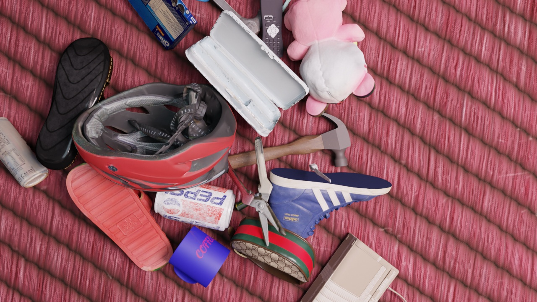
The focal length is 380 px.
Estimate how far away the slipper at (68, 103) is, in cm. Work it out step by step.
Edges: (95, 38), (51, 169)
Real size parallel to the image plane ~ 26.2 cm
Apparent size = sqrt((95 - 51)**2 + (169 - 38)**2) = 138 px
Distance from the camera = focal length * real size / apparent size = 380 * 26.2 / 138 = 72.1 cm
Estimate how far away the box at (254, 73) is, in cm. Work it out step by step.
Edges: (214, 23), (295, 104)
Real size parallel to the image plane ~ 20.1 cm
Apparent size = sqrt((295 - 214)**2 + (104 - 23)**2) = 115 px
Distance from the camera = focal length * real size / apparent size = 380 * 20.1 / 115 = 66.4 cm
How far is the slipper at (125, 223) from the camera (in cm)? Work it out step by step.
Edges: (72, 168), (168, 260)
Real size parallel to the image plane ~ 25.4 cm
Apparent size = sqrt((168 - 72)**2 + (260 - 168)**2) = 133 px
Distance from the camera = focal length * real size / apparent size = 380 * 25.4 / 133 = 72.6 cm
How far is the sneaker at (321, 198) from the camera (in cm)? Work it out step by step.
Edges: (269, 179), (391, 187)
Real size parallel to the image plane ~ 22.7 cm
Apparent size = sqrt((391 - 269)**2 + (187 - 179)**2) = 122 px
Distance from the camera = focal length * real size / apparent size = 380 * 22.7 / 122 = 70.7 cm
